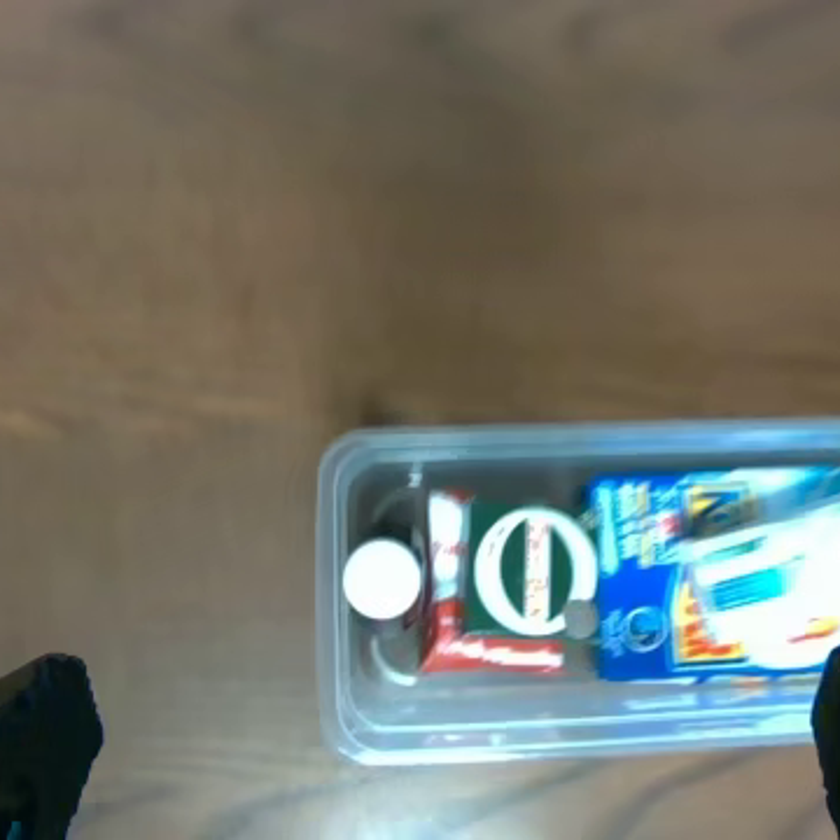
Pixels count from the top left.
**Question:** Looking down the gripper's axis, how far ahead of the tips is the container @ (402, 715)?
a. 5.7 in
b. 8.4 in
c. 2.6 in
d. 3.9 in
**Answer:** b.

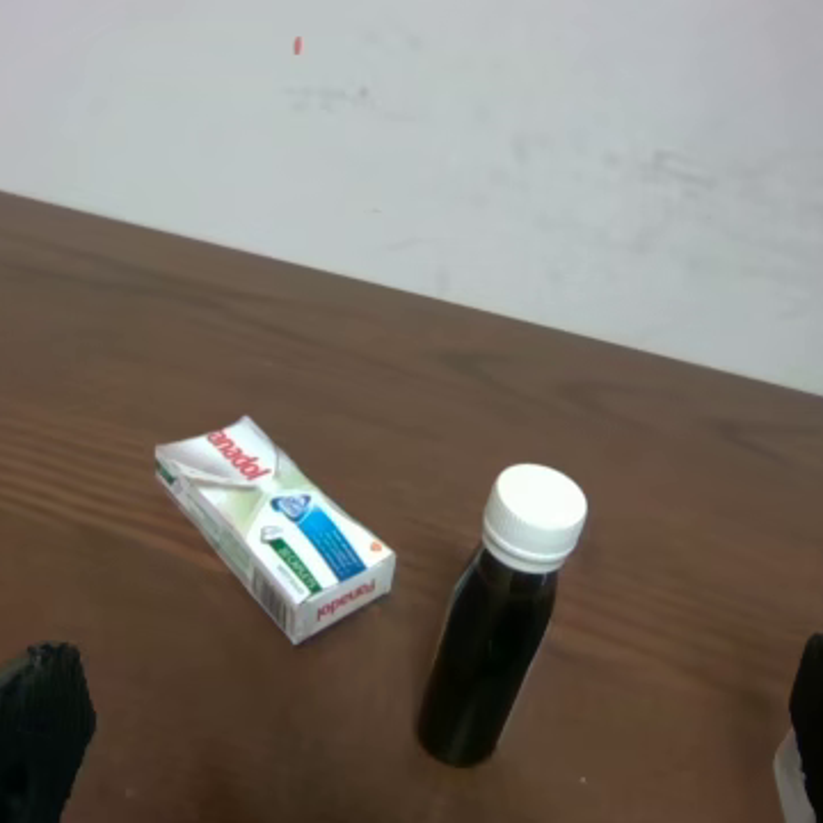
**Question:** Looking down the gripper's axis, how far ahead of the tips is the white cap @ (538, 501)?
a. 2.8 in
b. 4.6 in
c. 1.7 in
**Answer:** b.

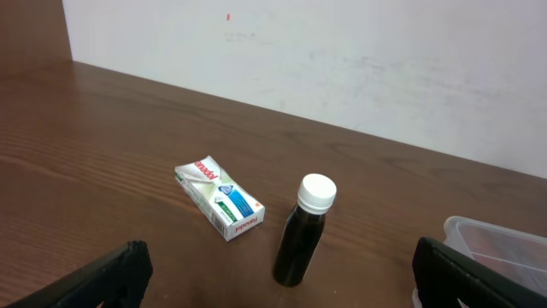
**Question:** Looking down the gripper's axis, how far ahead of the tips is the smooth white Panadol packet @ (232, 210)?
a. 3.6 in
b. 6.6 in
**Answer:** b.

